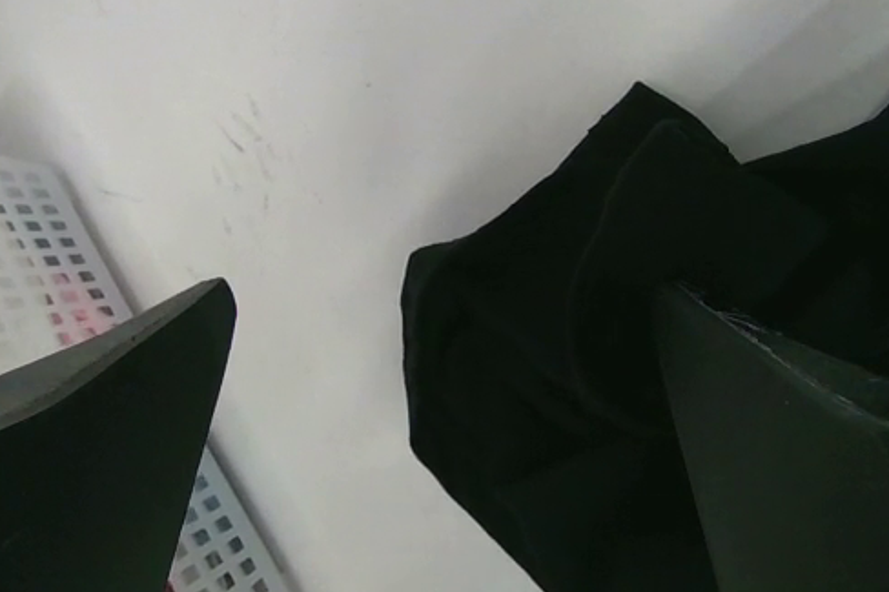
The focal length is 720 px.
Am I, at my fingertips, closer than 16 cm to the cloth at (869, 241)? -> Yep.
